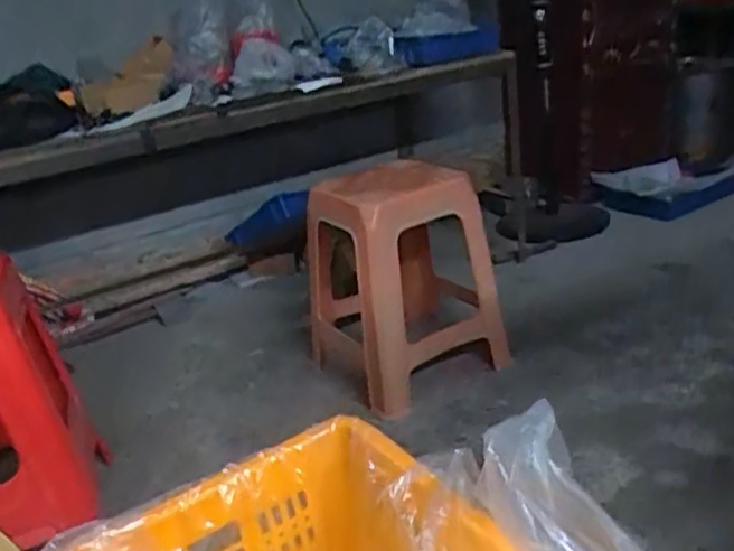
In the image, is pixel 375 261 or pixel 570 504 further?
pixel 375 261

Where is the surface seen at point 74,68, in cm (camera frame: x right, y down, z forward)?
(-82.5, -58.2, 198.0)

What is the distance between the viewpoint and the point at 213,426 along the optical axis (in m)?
1.580

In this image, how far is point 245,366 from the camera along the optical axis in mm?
1728

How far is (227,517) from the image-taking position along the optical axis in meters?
0.564

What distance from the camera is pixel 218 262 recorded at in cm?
224.5

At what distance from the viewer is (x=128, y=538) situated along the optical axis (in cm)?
52.7

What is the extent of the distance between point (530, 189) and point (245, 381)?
59.38 inches

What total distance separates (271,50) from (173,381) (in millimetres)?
1044

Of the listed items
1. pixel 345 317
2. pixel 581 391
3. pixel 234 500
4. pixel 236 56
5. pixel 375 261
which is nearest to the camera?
pixel 234 500

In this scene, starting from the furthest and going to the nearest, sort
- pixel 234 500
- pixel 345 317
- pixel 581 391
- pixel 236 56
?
pixel 236 56, pixel 345 317, pixel 581 391, pixel 234 500

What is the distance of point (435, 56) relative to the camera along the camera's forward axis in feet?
8.121

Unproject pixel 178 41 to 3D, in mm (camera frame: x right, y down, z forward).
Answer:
(-543, -672, 2022)

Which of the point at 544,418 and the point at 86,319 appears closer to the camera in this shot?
the point at 544,418

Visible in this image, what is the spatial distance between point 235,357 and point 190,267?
1.893 feet

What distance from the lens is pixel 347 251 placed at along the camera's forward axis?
5.846 feet

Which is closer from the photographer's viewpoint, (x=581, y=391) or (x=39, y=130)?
(x=581, y=391)

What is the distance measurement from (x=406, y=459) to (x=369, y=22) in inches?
68.61

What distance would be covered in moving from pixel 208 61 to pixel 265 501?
1706 millimetres

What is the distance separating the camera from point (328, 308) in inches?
69.40

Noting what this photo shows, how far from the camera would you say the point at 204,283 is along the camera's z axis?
2252 mm

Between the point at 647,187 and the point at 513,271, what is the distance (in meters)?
0.585

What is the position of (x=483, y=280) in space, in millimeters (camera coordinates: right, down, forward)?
(261, 11, 1566)
